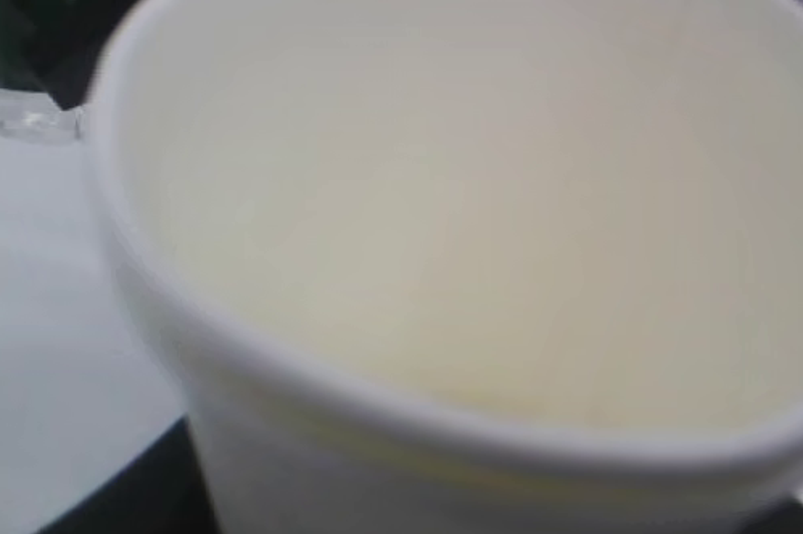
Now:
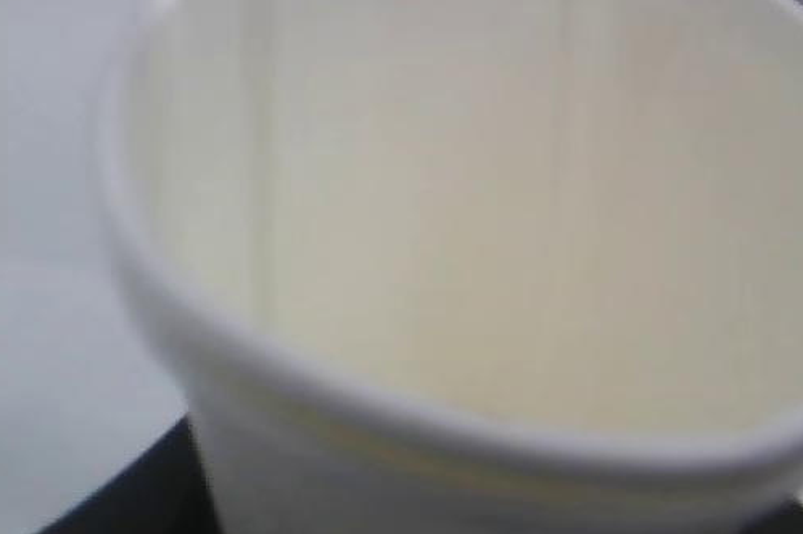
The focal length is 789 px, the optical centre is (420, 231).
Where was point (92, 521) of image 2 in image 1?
on the gripper
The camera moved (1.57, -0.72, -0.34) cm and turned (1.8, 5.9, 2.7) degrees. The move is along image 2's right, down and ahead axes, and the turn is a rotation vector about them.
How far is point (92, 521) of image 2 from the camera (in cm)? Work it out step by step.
Same point in image 1: it moves with the camera, so can't triangulate
Estimated depth ≈ 8.1 cm
